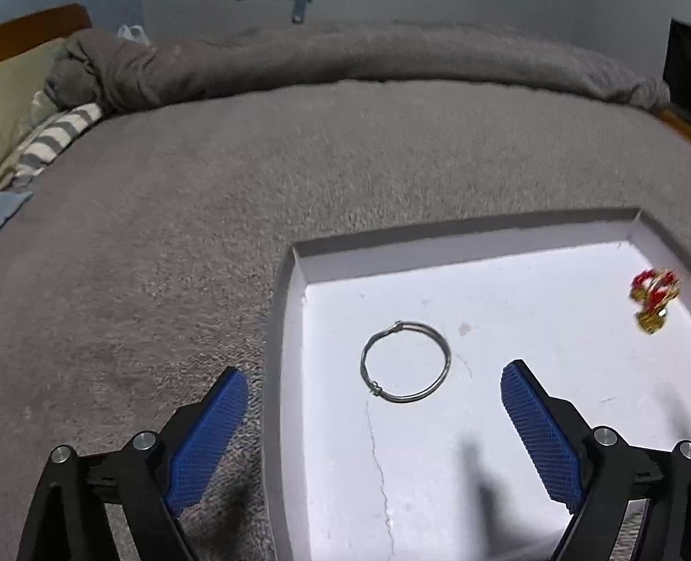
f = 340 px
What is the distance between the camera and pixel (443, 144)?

382 millimeters

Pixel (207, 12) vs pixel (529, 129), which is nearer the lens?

pixel (529, 129)

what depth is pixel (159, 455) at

66 millimeters

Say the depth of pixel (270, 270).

241 millimeters

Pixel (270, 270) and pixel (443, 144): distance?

273 millimeters

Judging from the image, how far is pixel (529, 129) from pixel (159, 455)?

547 millimeters

